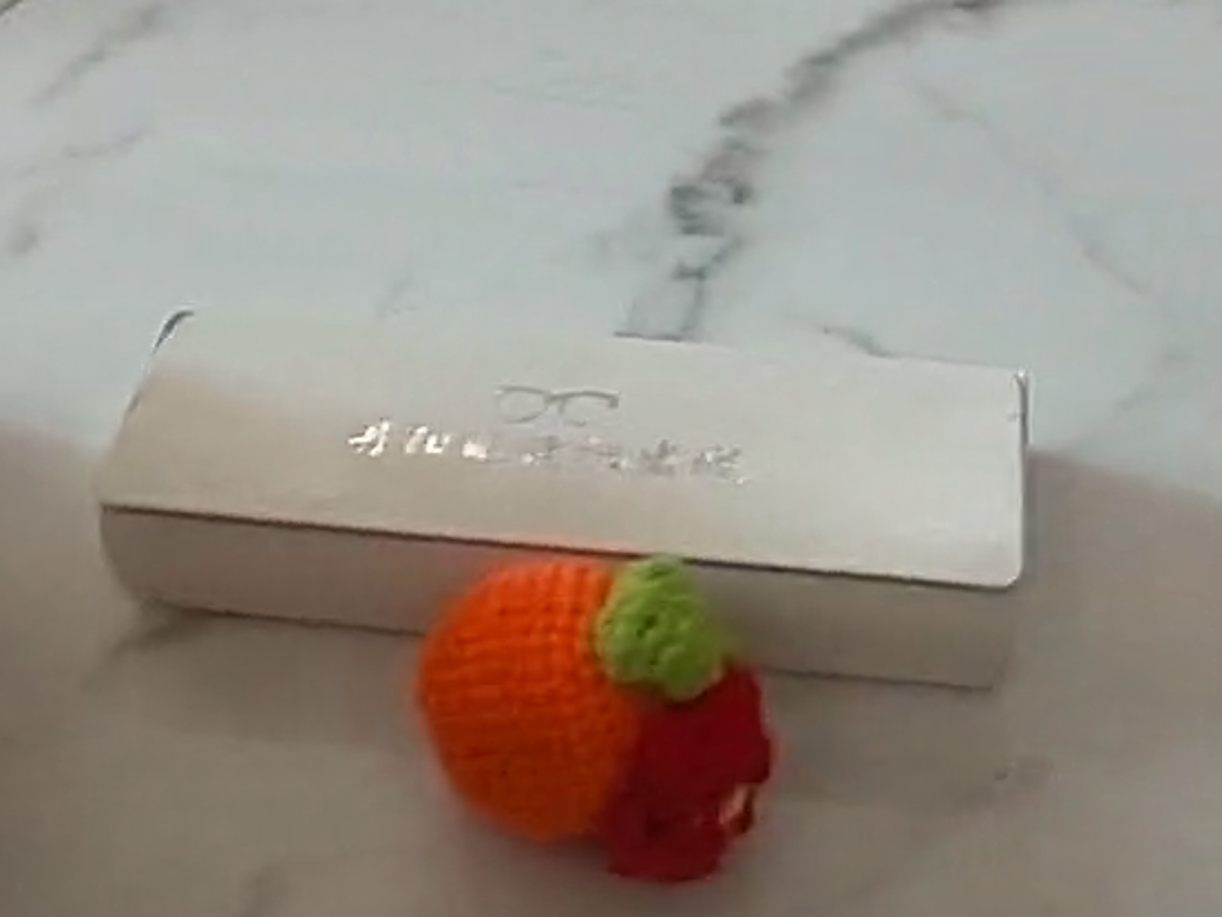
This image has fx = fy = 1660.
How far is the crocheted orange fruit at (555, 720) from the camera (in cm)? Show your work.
True size ~ 4.9 cm
Opposite edges: (425, 720), (763, 720)
Size in pixels = 763 - 425 = 338 px
Depth = focal length * true size / size in pixels = 1660 * 4.9 / 338 = 24.1 cm
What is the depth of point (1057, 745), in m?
0.265
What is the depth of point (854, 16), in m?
0.389
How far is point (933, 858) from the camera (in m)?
0.254
